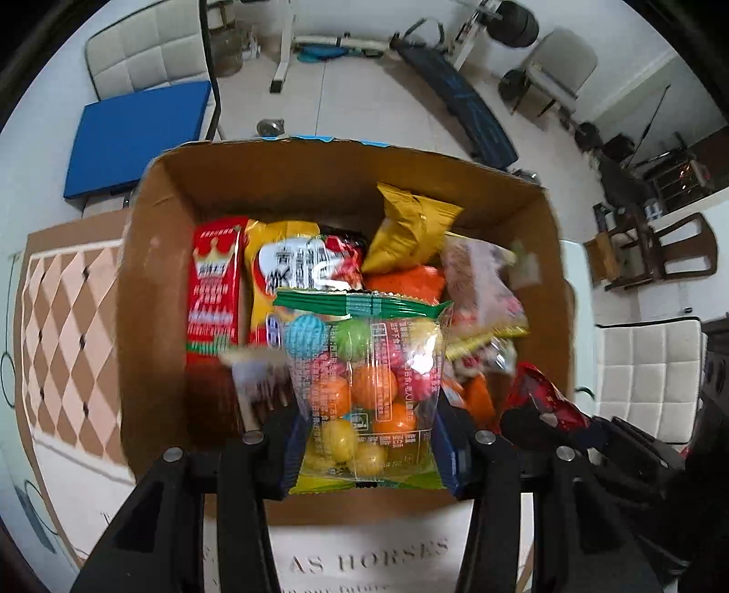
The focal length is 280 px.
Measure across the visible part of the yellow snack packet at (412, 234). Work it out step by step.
Actual span ≈ 6.3 cm
Edges: (406, 269), (420, 195)
Span in the image = √((420 - 406)² + (269 - 195)²) = 75 px
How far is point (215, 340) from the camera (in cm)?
21.4
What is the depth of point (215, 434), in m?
0.203
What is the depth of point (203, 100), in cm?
47.2
